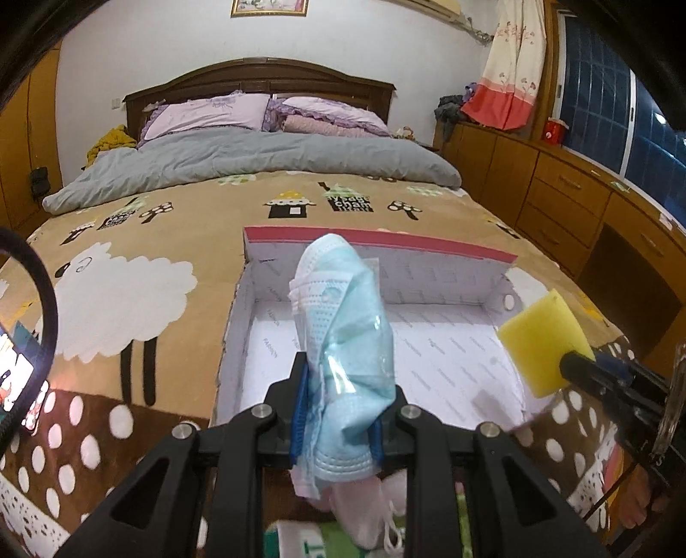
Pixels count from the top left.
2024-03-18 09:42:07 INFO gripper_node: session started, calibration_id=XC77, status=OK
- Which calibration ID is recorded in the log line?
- The recorded calibration ID is XC77.
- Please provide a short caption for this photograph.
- Robotic gripper working above a bed
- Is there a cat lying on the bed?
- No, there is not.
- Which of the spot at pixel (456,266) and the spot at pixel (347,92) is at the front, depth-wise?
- The spot at pixel (456,266).
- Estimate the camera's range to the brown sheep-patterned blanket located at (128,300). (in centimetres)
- 26.1 cm.
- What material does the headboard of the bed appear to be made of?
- Dark wood
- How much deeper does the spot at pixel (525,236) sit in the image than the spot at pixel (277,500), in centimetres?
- 105.4 cm.
